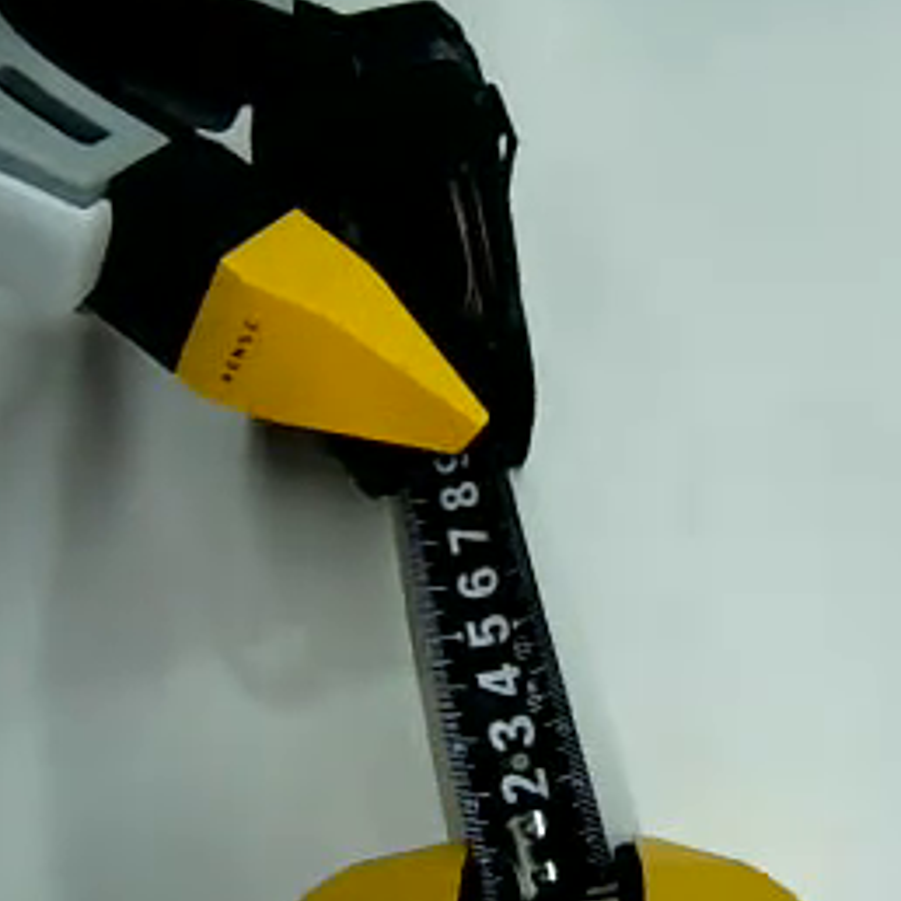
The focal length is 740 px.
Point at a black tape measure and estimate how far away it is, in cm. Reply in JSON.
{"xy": [518, 777], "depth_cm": 10.9}
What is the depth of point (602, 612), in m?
0.15
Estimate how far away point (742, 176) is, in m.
0.22
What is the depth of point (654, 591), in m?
0.15
